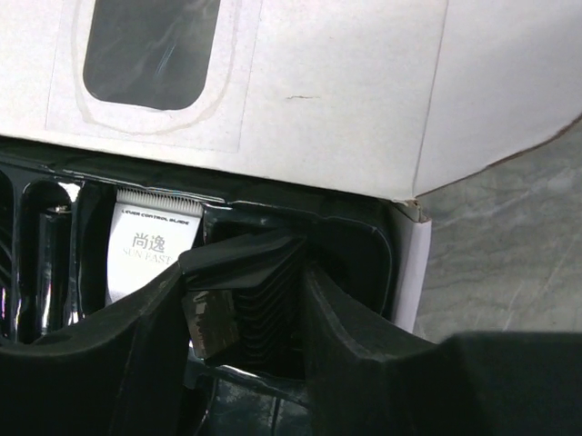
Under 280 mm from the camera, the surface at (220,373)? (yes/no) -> yes
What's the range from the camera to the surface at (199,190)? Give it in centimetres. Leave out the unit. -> 13.9
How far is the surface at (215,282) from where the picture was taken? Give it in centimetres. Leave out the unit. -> 11.7
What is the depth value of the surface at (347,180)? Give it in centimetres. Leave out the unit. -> 12.2
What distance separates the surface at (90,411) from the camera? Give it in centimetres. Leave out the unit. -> 5.8
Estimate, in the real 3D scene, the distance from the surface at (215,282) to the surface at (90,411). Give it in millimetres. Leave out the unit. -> 60
